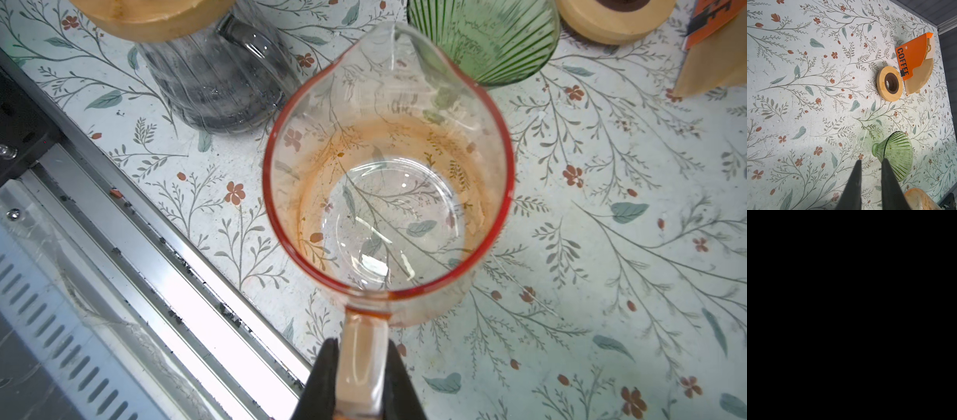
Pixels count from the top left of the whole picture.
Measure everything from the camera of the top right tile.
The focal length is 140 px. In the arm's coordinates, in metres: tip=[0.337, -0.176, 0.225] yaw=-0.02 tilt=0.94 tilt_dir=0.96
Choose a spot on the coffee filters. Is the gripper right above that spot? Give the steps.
Coffee filters: pixel (921, 75)
Spot straight below the gripper: (802, 144)
Gap right in the image ≈ 0.306 m
Gap up in the image ≈ 0.172 m
Image right, in the arm's axes = (cos(yaw), sin(yaw)) = (cos(-0.02), sin(-0.02)) = (1.000, -0.020)
Image up, in the arm's axes = (-sin(yaw), cos(yaw)) = (0.020, 1.000)
Move = gap right * image right + gap up * image up = 0.306 * (1.000, -0.020) + 0.172 * (0.020, 1.000) = (0.309, 0.166) m
New position = tip + move = (0.337, -0.176) + (0.309, 0.166) = (0.646, -0.010) m
Length of the move = sqrt(0.309^2 + 0.166^2) = 0.351 m
Lined up (within 0.02 m)? 0.351 >= 0.02, so no
